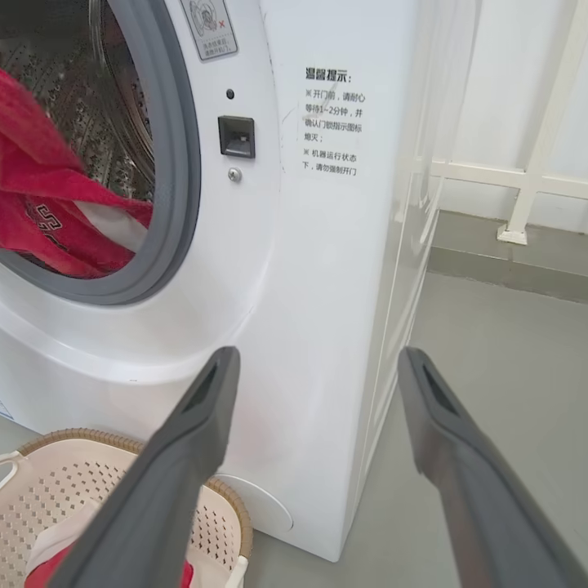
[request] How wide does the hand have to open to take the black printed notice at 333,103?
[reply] approx. 32 mm
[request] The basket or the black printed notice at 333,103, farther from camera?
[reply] the basket
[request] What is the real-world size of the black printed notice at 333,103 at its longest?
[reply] approx. 48 mm
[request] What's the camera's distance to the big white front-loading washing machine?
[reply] approx. 192 mm
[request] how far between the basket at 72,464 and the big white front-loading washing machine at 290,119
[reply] approx. 454 mm
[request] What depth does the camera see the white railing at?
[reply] approx. 886 mm
